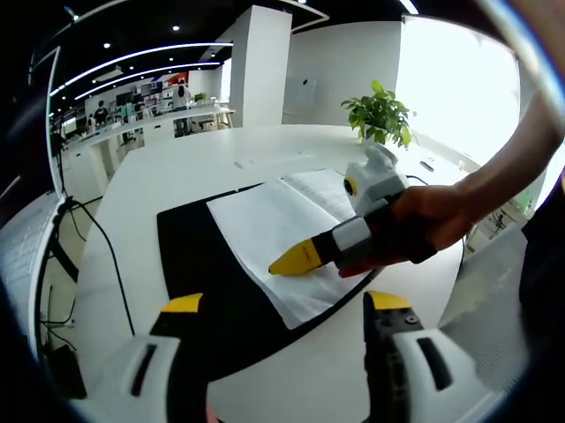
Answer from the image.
I'd like to know the distance between the point at 248,82 and the point at 256,300. (Unit: millimeters)
2898 mm

What's the distance to the point at 259,152 from the camera position? (Unit: millimeters)
631 mm

Let me know the depth of the point at 256,300. (Unit: millimeters)
203 mm

Can you tell how far the point at 248,82 is from the camera? (Unit: millimeters)
2225 mm

Judge whether the point at 145,117 lies more than 1100 mm away from the camera. Yes or no?
Yes

What depth would a depth sensor at the camera report for the point at 289,248? (Unit: millimeters)
275 mm

From the camera, how far is the point at 158,93? (Unit: millimeters)
3097 mm

